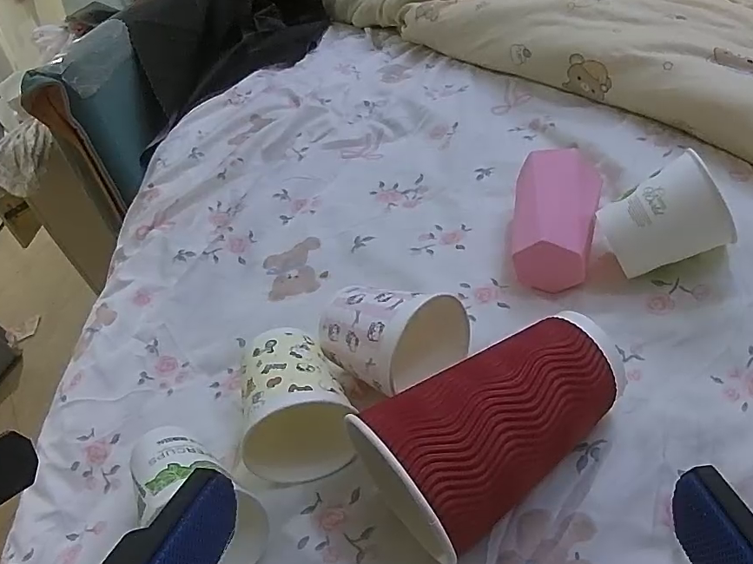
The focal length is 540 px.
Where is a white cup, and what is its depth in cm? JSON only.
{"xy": [671, 226], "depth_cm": 31.9}
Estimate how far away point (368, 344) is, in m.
0.291
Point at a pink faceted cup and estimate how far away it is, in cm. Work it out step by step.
Pixel: (554, 230)
Edge pixels: (511, 212), (594, 226)
Size in pixels = sqrt((594 - 511)^2 + (226 - 212)^2) = 84 px
Actual size: about 5.9 cm
Depth = focal length * actual size / size in pixels = 540 * 5.9 / 84 = 37.9 cm
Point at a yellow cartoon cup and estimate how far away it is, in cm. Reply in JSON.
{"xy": [289, 408], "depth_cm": 25.8}
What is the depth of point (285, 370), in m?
0.279
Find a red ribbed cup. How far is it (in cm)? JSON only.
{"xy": [489, 429], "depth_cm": 22.9}
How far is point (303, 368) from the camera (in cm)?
28.4
